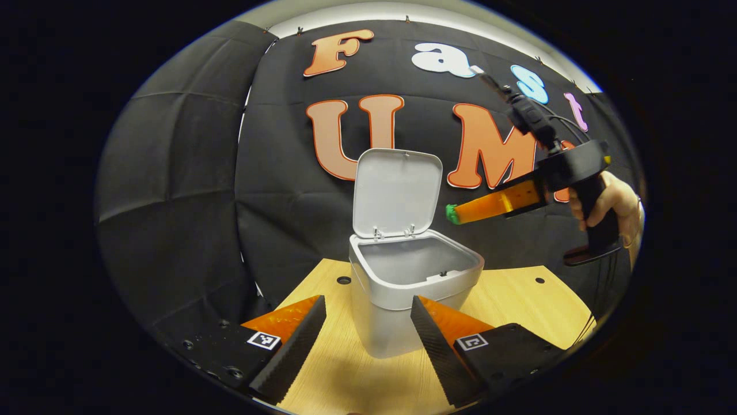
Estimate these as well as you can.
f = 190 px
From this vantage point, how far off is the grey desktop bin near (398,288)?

Approx. 224mm

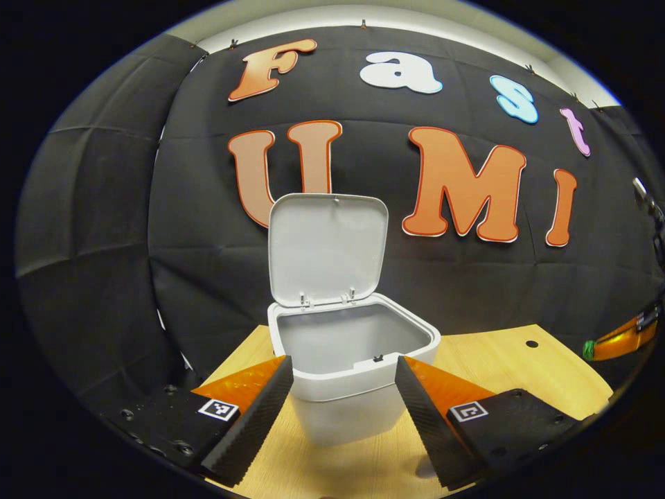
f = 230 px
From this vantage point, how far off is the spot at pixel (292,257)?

Approx. 352mm

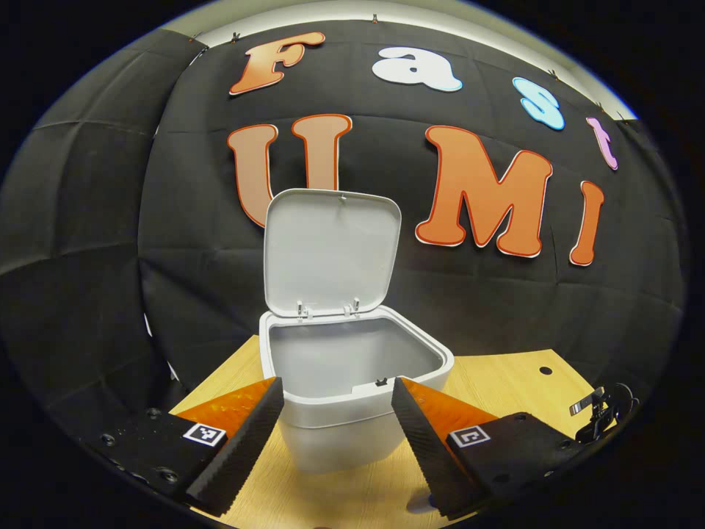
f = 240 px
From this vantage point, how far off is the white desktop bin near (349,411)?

Approx. 177mm

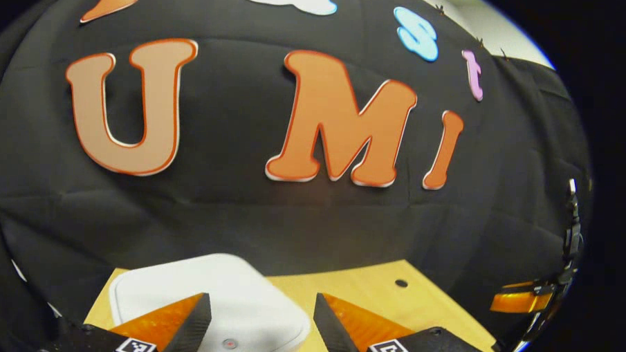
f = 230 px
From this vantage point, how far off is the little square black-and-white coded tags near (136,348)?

Approx. 39mm

